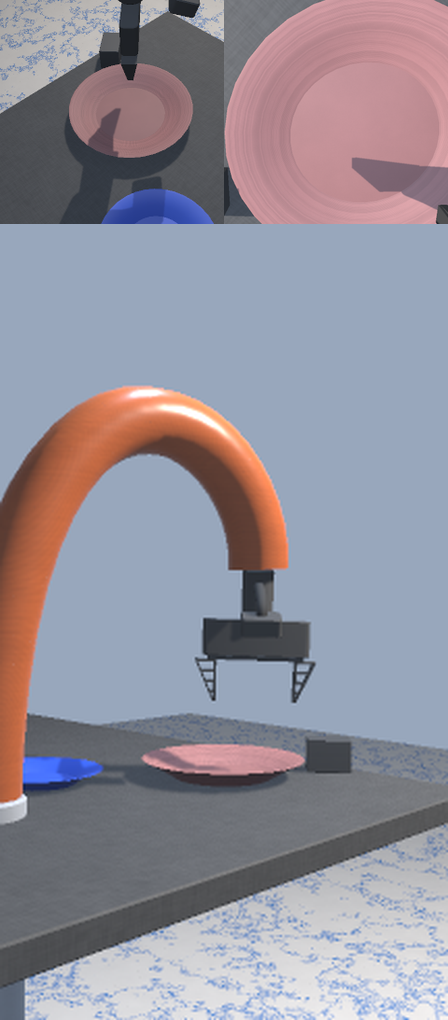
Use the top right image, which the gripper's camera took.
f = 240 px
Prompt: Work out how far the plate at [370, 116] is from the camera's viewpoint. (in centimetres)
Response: I'd estimate 19.8 centimetres.

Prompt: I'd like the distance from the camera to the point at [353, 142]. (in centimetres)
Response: 20.2 centimetres or so.

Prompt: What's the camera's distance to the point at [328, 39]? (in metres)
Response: The camera is 0.170 metres from the point at [328, 39].

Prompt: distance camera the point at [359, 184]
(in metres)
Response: Close to 0.214 metres.

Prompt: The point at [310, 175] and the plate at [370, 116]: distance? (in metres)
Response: They're about 0.072 metres apart.

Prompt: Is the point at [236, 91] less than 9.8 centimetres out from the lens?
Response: Nope.

